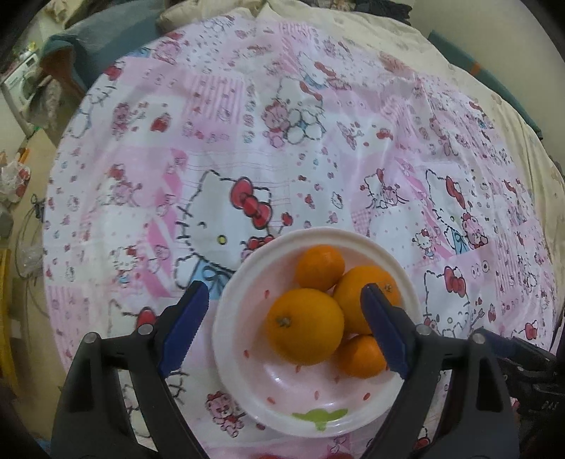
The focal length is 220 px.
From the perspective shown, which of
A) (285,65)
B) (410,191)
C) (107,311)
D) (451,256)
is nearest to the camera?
(107,311)

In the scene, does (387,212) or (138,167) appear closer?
(138,167)

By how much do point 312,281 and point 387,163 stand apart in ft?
0.67

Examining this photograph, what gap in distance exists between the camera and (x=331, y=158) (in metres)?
0.25

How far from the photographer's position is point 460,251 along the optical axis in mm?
226

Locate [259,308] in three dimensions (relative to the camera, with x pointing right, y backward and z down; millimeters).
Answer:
(-21, -181, 71)

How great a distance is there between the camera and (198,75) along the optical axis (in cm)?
26.0

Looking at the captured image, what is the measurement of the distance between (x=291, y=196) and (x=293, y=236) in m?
0.05

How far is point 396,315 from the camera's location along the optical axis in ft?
0.26

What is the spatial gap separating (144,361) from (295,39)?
1.838 ft

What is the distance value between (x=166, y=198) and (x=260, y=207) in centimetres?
9.7

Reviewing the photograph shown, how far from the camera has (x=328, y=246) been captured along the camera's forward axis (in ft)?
0.61

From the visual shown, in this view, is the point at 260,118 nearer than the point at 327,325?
No

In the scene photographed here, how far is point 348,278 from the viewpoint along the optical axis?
0.17 m

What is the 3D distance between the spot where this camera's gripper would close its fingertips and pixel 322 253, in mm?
59

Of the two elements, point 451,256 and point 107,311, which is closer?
point 107,311

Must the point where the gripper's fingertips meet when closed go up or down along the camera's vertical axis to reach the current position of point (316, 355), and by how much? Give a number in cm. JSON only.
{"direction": "down", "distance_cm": 5.9}

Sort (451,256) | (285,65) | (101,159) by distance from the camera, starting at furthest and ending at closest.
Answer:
(285,65) → (451,256) → (101,159)

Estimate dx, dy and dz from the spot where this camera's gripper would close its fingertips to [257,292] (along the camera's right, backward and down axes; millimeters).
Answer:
(-22, -52, 22)

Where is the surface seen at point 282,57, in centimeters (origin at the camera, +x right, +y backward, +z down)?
(-0.2, -29.7, -29.7)

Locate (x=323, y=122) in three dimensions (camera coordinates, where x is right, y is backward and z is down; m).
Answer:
(0.055, -0.269, -0.141)

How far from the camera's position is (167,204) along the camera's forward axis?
0.19 m

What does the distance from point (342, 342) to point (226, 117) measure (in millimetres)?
298

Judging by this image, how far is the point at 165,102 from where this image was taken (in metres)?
0.23

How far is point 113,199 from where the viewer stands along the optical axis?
0.17m

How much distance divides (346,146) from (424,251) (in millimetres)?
170

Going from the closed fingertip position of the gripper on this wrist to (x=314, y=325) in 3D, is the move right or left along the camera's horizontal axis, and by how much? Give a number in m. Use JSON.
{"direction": "right", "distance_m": 0.021}
